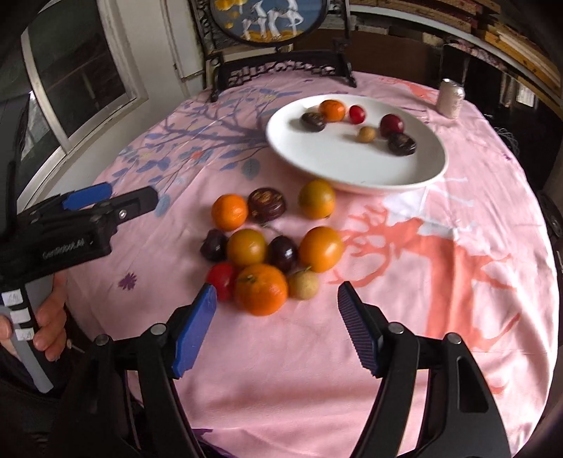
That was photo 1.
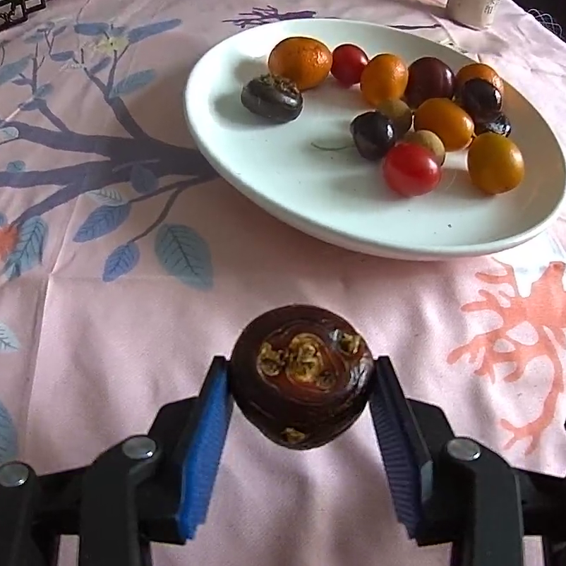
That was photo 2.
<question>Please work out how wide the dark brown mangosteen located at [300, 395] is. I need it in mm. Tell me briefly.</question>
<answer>The breadth of the dark brown mangosteen located at [300, 395] is about 40 mm.</answer>
